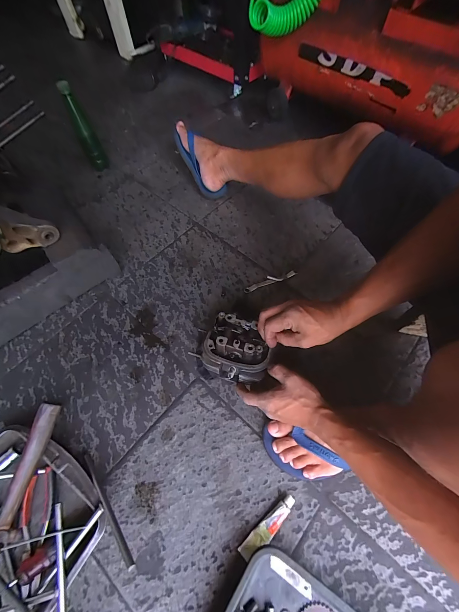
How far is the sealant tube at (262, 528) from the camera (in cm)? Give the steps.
Opposite edges: (295, 499), (241, 557)
Real span across the view ≈ 12.4 cm
Span in the image = sqrt((295 - 241)^2 + (557 - 499)^2) = 79 px
Focal length ≈ 260 px
Depth = focal length * real span / span in the image = 260 * 12.4 / 79 = 40.8 cm
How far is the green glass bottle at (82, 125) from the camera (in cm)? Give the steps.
Opposite edges: (59, 80), (103, 170)
Real span across the view ≈ 28.9 cm
Span in the image = sqrt((103 - 59)^2 + (170 - 80)^2) = 100 px
Depth = focal length * real span / span in the image = 260 * 28.9 / 100 = 75.1 cm
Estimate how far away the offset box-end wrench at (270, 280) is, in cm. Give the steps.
Opposite edges: (244, 290), (296, 272)
Real span across the view ≈ 13.1 cm
Span in the image = sqrt((296 - 244)^2 + (290 - 272)^2) = 55 px
Depth = focal length * real span / span in the image = 260 * 13.1 / 55 = 61.9 cm
